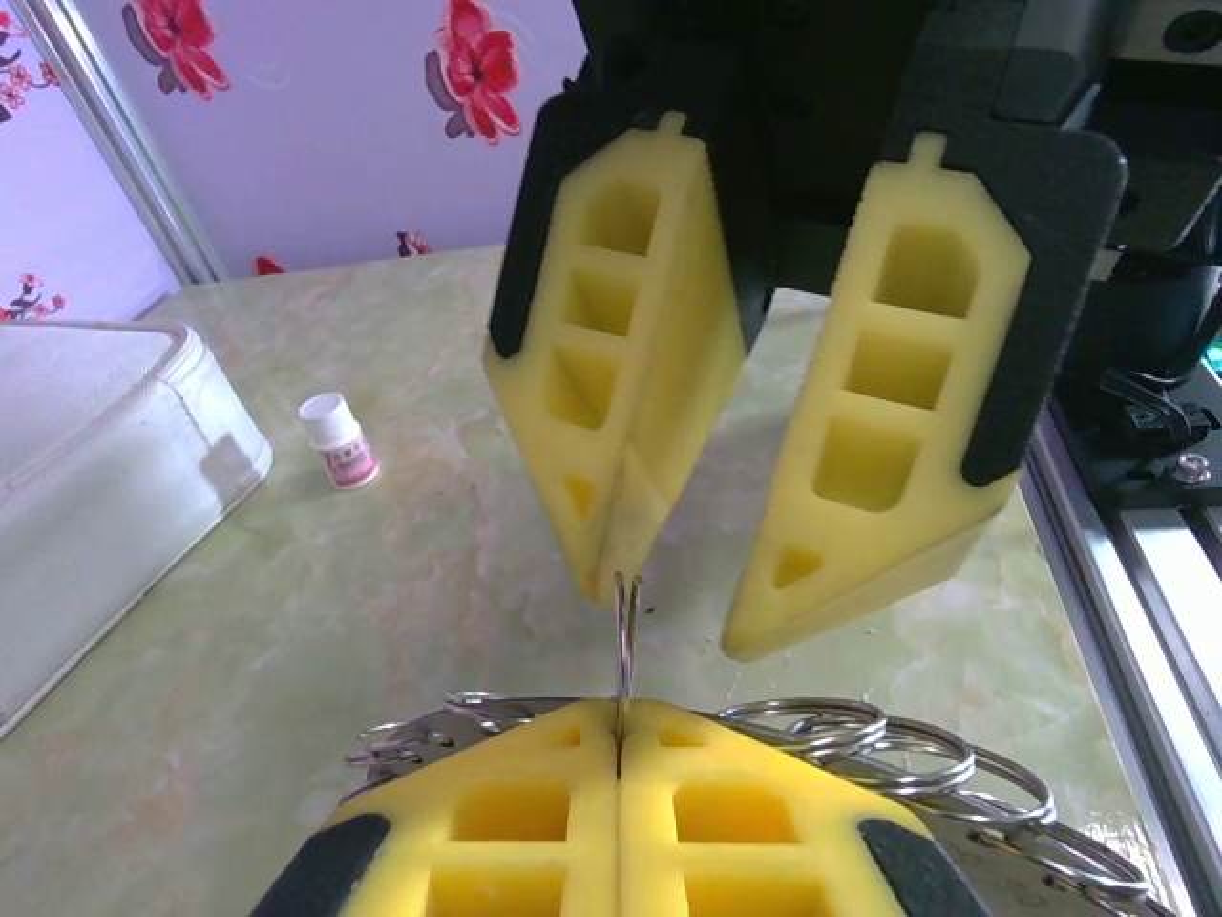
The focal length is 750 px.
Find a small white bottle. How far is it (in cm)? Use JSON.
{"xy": [337, 438], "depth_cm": 41.0}
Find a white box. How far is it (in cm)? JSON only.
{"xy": [134, 447], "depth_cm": 37.4}
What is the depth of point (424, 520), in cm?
39.6
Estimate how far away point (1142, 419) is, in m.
0.33
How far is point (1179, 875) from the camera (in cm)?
20.9
